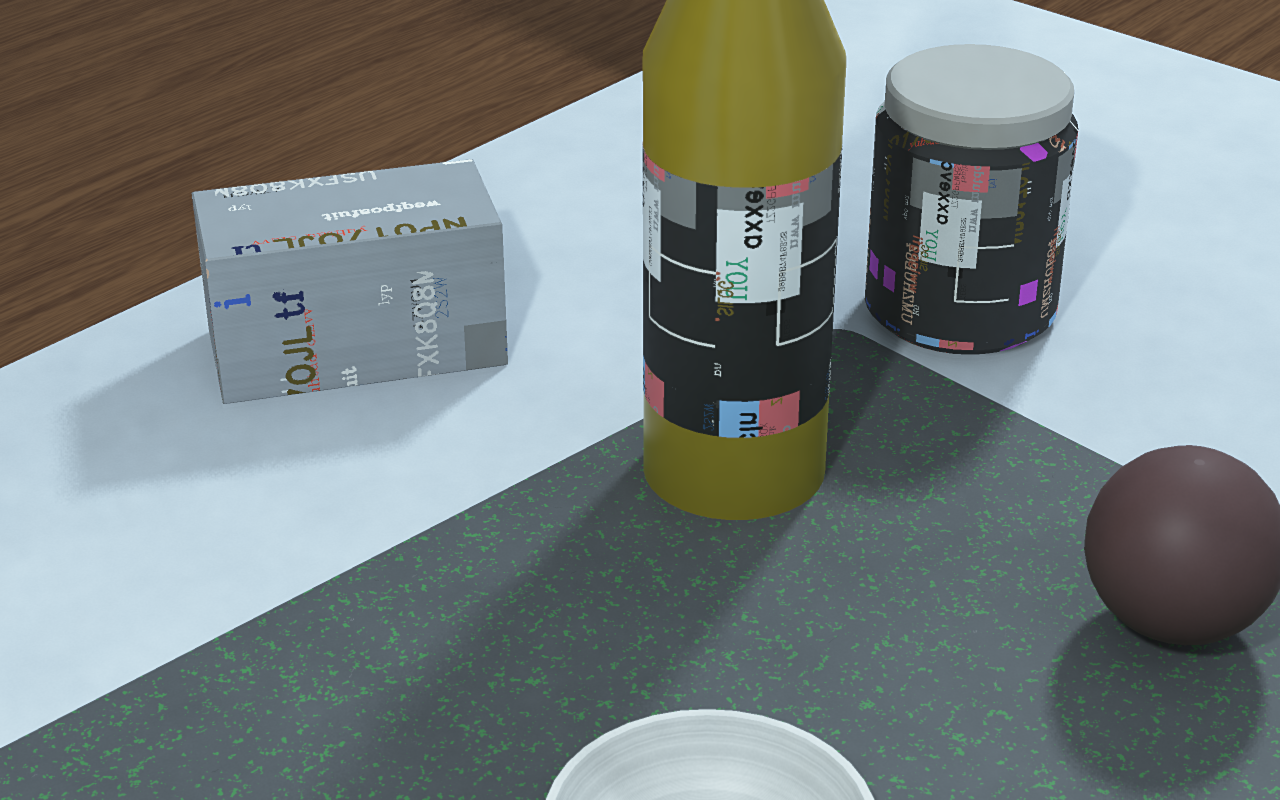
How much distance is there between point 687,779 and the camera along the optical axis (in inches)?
29.14

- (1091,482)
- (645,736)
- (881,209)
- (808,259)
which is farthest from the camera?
(881,209)

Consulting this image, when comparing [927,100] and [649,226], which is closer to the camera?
[649,226]

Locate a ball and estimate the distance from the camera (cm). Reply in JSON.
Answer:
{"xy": [1185, 545], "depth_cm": 77.3}

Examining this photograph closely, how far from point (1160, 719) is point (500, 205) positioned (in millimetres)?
473

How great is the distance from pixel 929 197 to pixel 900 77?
0.186 ft

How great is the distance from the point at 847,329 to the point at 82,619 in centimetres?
37.5

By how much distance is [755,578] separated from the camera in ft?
2.798

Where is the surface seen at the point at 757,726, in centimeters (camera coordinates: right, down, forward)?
(4.0, 11.0, 73.9)

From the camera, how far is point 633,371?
982 mm

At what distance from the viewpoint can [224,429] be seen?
0.943 meters

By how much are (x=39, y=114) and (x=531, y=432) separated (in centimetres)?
194.3

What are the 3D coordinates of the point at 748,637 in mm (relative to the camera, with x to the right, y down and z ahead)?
(41, 89, 822)

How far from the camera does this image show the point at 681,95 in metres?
0.794

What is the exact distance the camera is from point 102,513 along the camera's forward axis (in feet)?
2.924

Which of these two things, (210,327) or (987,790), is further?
(210,327)

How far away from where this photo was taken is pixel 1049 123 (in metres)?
0.939

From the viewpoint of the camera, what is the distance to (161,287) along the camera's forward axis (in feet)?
7.716
